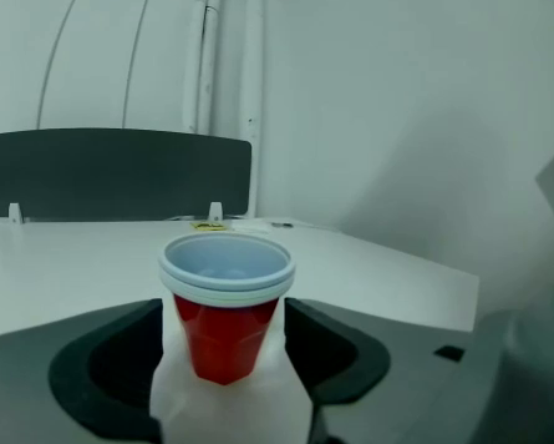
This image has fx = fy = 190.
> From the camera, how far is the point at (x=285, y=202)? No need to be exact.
It's 88 cm away.
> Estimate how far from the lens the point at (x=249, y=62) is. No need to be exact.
Somewhere near 56 cm.
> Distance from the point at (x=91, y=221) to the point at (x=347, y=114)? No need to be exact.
Just about 87 cm.
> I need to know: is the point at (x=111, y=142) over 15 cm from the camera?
Yes.
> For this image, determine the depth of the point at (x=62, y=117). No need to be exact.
Roughly 29 cm.
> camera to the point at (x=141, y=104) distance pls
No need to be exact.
Its depth is about 44 cm.
